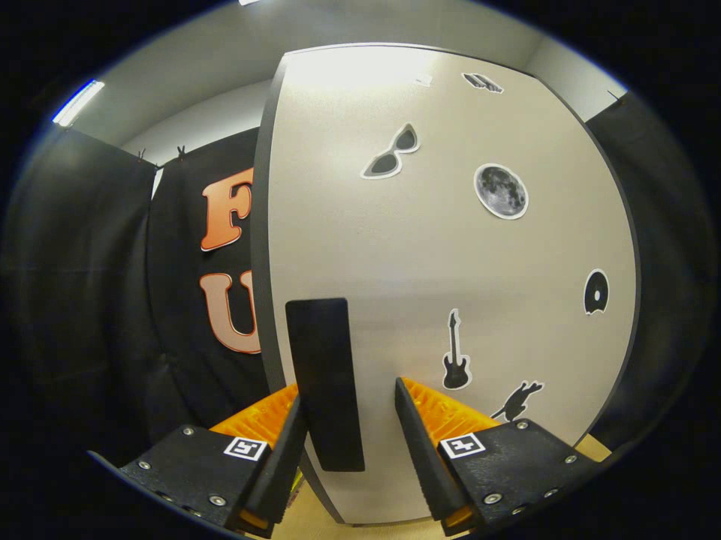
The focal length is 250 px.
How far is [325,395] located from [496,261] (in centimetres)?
14.5

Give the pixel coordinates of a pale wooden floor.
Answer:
(315, 524)

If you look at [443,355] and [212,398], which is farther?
[212,398]

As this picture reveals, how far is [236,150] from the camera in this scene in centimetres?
76.5

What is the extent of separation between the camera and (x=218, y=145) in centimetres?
78.8

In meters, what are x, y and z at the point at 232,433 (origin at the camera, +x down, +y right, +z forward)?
(0.080, -0.055, 0.072)

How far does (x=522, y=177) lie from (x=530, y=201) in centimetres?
2.4

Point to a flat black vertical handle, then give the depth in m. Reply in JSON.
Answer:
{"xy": [324, 374], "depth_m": 0.120}

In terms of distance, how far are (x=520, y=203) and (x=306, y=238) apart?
15.9 cm

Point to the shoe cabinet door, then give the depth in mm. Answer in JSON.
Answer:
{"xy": [451, 247], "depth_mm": 151}

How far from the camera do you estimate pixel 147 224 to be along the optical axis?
2.394 ft

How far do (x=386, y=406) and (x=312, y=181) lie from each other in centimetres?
18.5

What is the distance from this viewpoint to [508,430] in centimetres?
6.0

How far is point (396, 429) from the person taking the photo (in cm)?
14.3

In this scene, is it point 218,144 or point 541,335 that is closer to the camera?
point 541,335

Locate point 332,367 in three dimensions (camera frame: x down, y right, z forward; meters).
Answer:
(0.059, -0.015, 0.120)

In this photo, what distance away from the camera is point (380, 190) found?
0.508 feet

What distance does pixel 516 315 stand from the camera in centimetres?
14.7

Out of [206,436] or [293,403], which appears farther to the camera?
[293,403]

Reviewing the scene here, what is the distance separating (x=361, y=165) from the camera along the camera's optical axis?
15.6 centimetres
